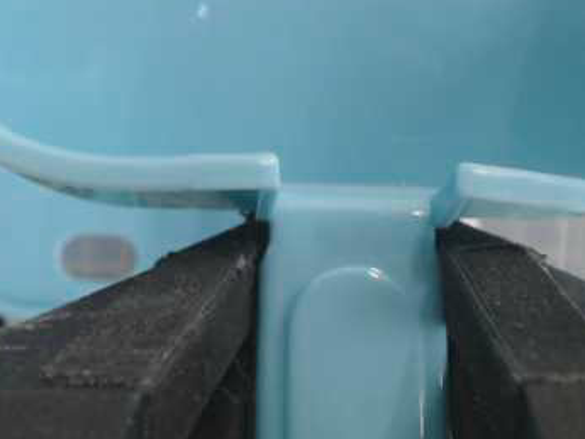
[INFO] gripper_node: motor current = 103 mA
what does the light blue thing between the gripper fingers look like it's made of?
It looks like smooth, glossy plastic.

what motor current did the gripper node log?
It logged a motor current of 103 mA.

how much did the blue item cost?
Can't tell from the photo.

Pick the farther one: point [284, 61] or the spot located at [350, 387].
Point [284, 61] is deeper.

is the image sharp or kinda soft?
It's fairly soft and blurry, with little fine detail.

